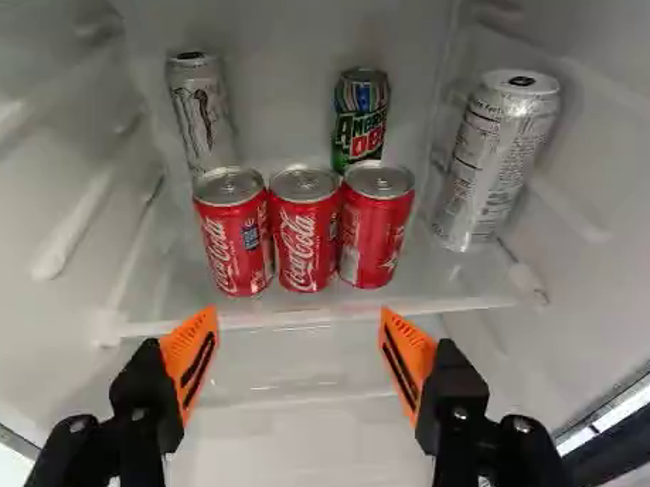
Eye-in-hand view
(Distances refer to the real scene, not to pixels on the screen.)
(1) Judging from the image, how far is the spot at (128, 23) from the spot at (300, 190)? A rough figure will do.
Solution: 29 cm.
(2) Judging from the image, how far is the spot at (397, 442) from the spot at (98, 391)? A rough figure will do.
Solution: 47 cm.
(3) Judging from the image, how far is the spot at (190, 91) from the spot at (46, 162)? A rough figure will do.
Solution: 15 cm.
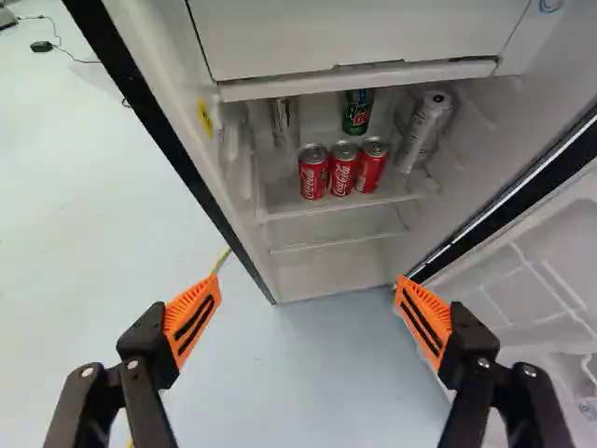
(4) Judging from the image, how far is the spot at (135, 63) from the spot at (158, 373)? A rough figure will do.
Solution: 19 cm.
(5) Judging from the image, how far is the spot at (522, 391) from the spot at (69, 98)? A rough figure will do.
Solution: 233 cm.
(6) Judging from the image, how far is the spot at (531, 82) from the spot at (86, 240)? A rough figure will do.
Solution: 132 cm.
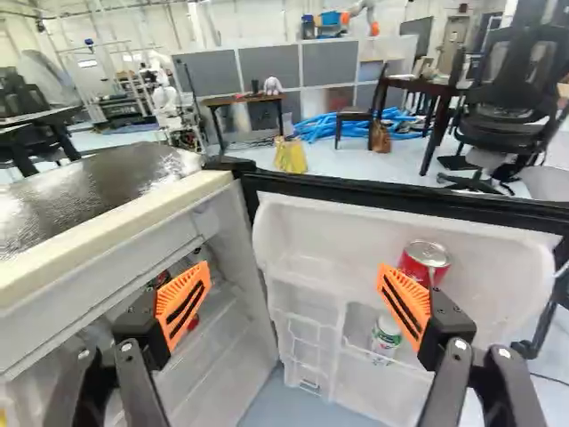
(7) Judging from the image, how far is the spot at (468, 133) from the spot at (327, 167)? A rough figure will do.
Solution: 123 cm.
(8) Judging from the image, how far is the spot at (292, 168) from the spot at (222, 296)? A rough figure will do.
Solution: 177 cm.
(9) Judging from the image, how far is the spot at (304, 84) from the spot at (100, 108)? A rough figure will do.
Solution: 445 cm.
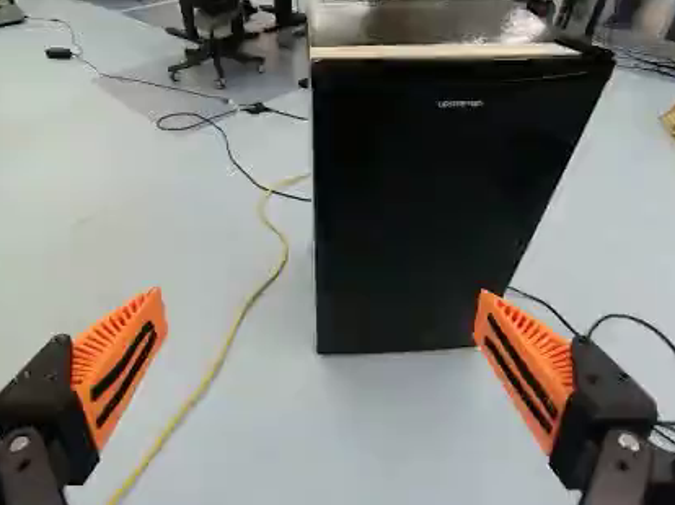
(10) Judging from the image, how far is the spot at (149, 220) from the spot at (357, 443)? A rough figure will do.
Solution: 109 cm.
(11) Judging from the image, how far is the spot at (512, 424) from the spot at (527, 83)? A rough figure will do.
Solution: 79 cm.
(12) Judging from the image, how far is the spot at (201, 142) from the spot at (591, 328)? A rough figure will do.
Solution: 178 cm.
